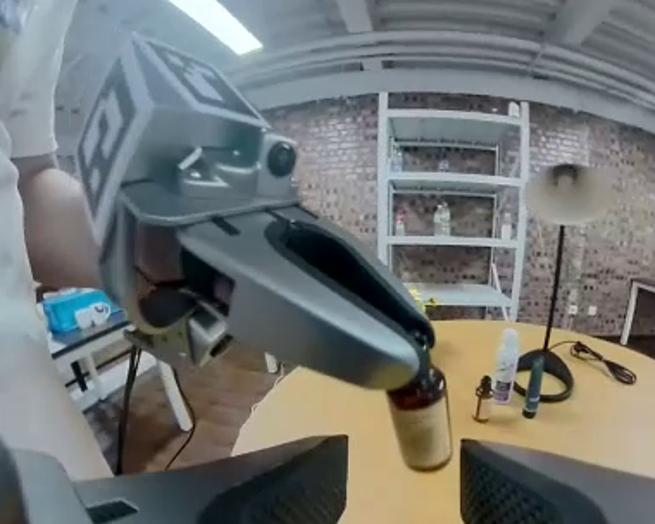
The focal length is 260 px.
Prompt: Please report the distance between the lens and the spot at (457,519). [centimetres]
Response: 17 centimetres.

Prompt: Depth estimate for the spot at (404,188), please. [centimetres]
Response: 221 centimetres.

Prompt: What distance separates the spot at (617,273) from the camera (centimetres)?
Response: 154 centimetres.

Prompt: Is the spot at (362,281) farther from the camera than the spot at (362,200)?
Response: No.

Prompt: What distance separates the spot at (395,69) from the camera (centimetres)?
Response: 222 centimetres.

